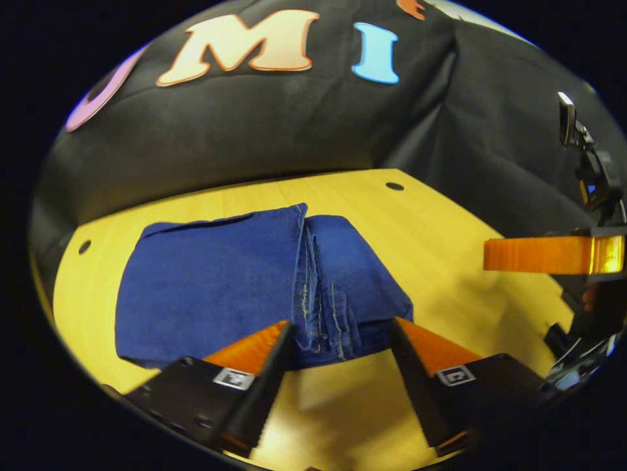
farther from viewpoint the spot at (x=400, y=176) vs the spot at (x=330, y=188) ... The spot at (x=400, y=176)
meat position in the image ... Not found
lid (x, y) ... Not in frame
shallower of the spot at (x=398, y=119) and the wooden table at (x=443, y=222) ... The wooden table at (x=443, y=222)
